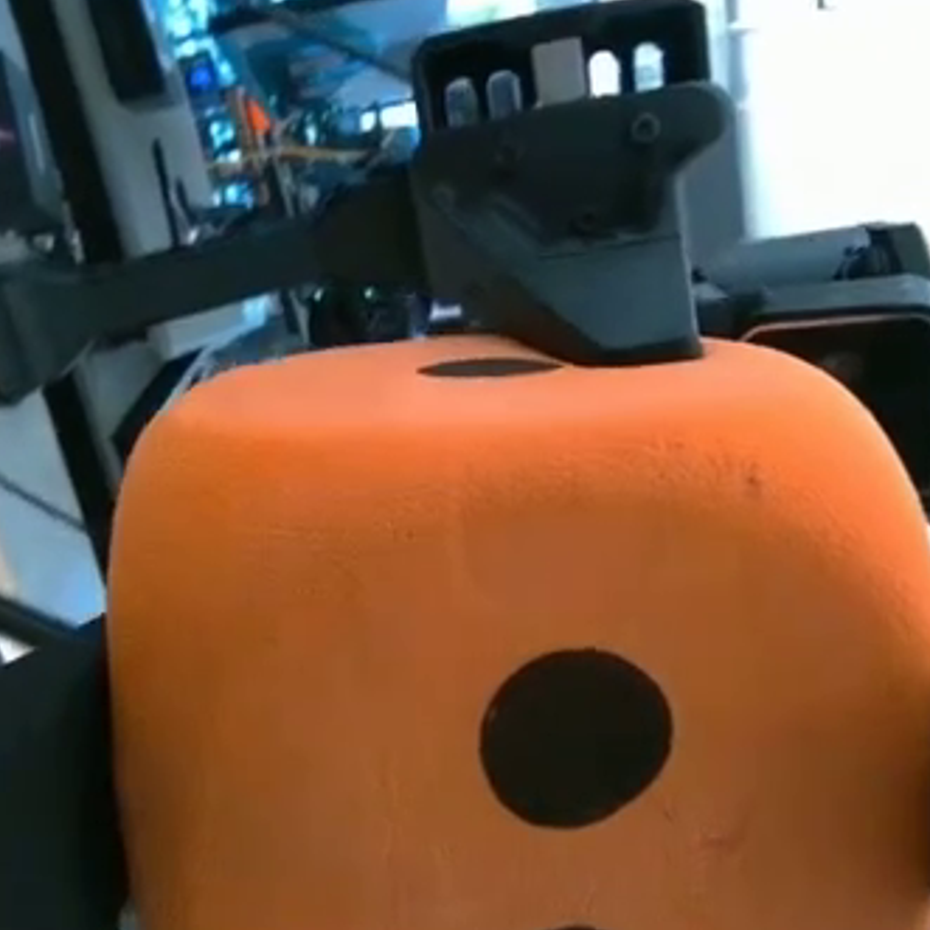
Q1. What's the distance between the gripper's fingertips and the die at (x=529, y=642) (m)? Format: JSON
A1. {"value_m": 0.034}

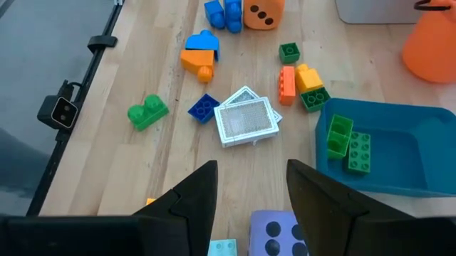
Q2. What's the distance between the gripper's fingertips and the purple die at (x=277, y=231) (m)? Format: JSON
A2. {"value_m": 0.181}

